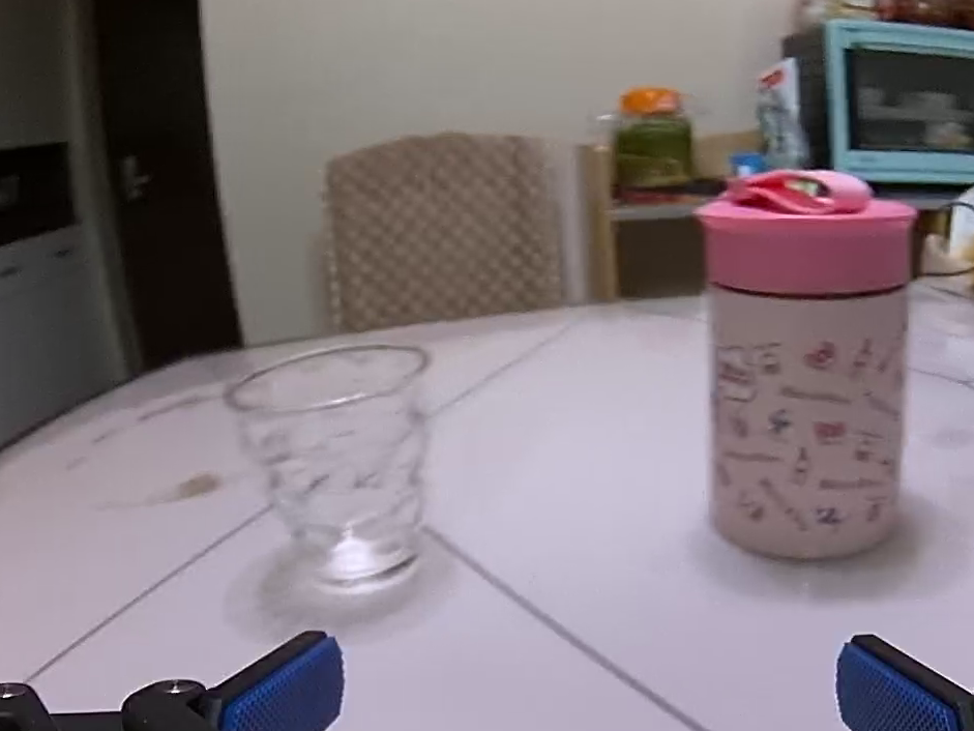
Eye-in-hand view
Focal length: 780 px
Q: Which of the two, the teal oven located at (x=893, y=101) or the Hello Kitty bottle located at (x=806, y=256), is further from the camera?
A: It's the teal oven.
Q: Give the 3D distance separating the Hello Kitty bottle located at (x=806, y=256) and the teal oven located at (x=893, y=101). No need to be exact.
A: roughly 118 cm
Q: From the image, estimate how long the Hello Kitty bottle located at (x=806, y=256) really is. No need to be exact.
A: Around 15 cm long.
